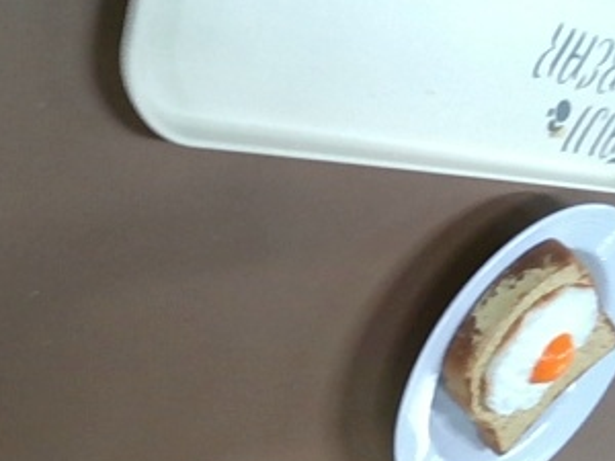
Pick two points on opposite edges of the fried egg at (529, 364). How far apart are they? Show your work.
Actual size ≈ 8.8 cm
Endpoints: (496, 411), (585, 287)
Size in the image = √((585 − 496)² + (411 − 287)²) = 153 px
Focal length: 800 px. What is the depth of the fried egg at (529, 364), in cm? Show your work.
Depth = focal length × actual size ÷ size in the image = 800 × 8.8 ÷ 153 = 46.0 cm
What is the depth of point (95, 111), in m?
0.289
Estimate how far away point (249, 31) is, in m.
0.308
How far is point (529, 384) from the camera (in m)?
0.464
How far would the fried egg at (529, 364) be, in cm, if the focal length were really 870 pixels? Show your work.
Depth = focal length × actual size ÷ size in the image = 870 × 8.8 ÷ 153 = 50.0 cm
